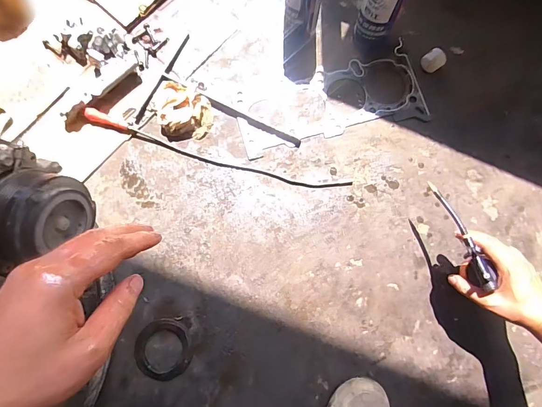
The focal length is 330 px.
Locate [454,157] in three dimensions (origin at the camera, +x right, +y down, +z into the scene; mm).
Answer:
(343, -86, 625)

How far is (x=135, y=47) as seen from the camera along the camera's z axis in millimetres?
655

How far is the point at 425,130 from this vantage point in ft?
2.064

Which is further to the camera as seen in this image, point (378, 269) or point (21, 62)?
point (21, 62)

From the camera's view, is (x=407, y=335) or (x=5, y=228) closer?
(x=5, y=228)

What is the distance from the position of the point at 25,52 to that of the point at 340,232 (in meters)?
0.702

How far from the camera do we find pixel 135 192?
619 millimetres

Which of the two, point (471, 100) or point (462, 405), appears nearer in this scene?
point (462, 405)

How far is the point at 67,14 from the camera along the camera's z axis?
2.116ft

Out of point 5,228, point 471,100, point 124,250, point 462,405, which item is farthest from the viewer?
point 471,100

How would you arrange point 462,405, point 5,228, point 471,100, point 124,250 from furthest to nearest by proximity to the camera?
point 471,100
point 462,405
point 5,228
point 124,250

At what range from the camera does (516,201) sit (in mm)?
615

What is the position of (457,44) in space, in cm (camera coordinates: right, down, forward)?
(36.8, -31.4, 66.0)

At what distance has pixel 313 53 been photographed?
25.52 inches

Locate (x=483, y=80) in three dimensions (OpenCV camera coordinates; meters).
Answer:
(0.423, -0.245, 0.665)

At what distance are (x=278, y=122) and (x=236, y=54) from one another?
0.548 ft

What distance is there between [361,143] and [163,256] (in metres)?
0.417

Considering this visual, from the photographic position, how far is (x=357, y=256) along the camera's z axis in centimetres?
59.6

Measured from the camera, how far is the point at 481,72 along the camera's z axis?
667mm

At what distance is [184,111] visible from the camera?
0.607 m

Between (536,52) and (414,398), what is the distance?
27.96 inches

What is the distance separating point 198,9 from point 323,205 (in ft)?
1.541

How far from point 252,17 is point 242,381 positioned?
2.246 ft
